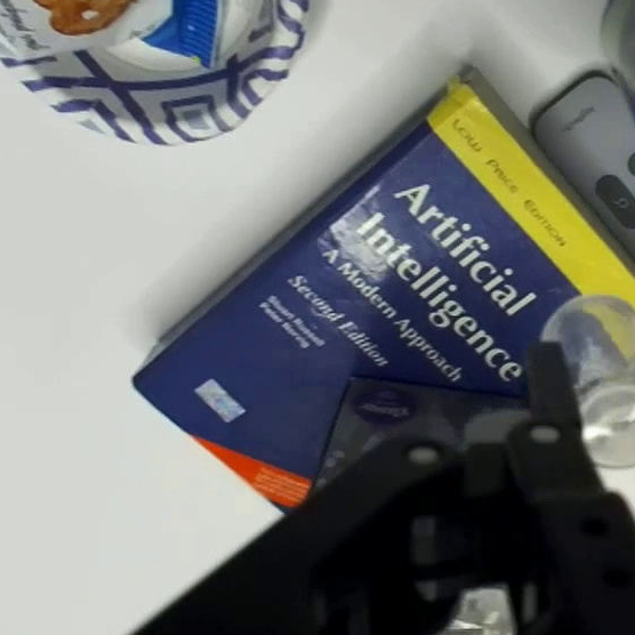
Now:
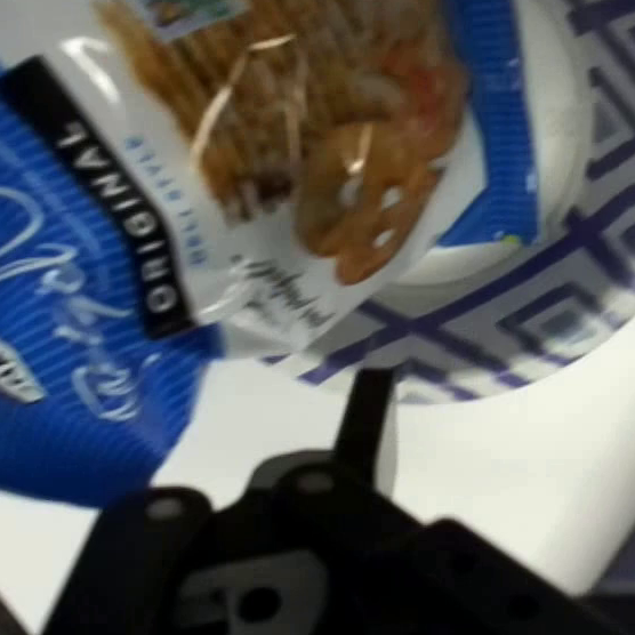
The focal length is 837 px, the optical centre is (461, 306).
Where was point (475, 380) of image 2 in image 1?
[132, 128]
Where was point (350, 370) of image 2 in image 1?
[57, 91]
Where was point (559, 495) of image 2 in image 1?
[189, 240]
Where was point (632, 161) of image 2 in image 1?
[264, 37]
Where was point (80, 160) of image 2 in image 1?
out of view
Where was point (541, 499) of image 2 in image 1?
[177, 239]
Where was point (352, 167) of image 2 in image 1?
out of view
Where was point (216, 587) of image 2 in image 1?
on the gripper
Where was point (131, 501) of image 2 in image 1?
on the gripper
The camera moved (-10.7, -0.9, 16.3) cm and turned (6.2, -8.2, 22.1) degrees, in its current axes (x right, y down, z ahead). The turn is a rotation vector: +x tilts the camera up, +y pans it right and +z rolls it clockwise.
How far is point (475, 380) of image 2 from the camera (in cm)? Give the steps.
In image 1: (132, 128)
Lens distortion: small
Corrected for the turn = (132, 128) rotated by (-6.2, 8.2, -22.1) degrees = (241, 331)
Shift in x = 241 − 475 = -234 px
Pixels from centre = 241 − 461 = -220 px
Depth = (focal length × move right − pixels from centre × move ahead) / shift = (837 × (-10.7) − (-220) × 16.3) / (-234) = (-8955.9 − (-3586)) / (-234) = -5369.9 / (-234) = 22.9 cm
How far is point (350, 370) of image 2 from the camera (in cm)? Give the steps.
In image 1: (57, 91)
Lens distortion: small
Corrected for the turn = (57, 91) rotated by (-6.2, 8.2, -22.1) degrees = (167, 326)
Shift in x = 167 − 350 = -183 px
Pixels from centre = 167 − 461 = -294 px
Depth = (focal length × move right − pixels from centre × move ahead) / shift = (837 × (-10.7) − (-294) × 16.3) / (-183) = (-8955.9 − (-4792.2)) / (-183) = -4163.7 / (-183) = 22.8 cm
